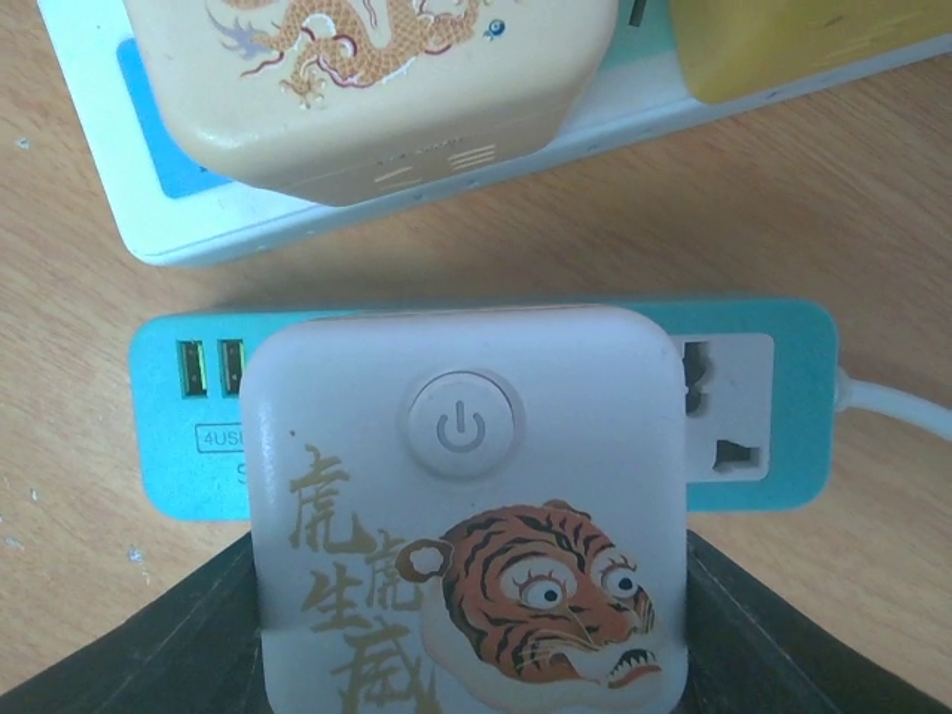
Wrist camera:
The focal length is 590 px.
Q: What's the sideways direction that gets the gripper in line with the teal power strip?
A: Left.
Q: Do your fingertips sit right of the cream dragon adapter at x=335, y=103? Return a boolean.
A: True
Q: The cream dragon adapter doesn't move, so does the teal power strip have to travel farther from the camera or closer to the camera to get to it?
A: Closer.
